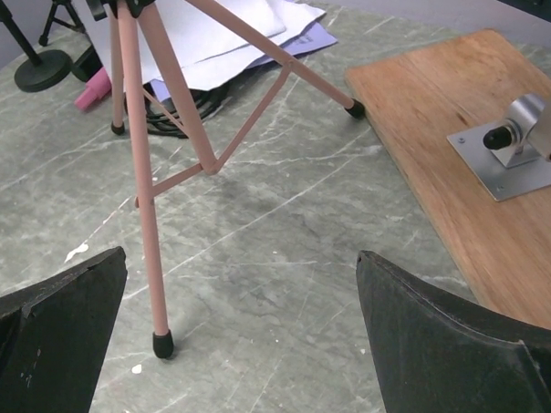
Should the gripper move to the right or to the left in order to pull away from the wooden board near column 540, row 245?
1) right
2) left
2

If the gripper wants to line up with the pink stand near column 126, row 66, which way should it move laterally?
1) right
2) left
2

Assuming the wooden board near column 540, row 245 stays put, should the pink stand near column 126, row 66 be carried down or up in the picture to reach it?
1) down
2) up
1

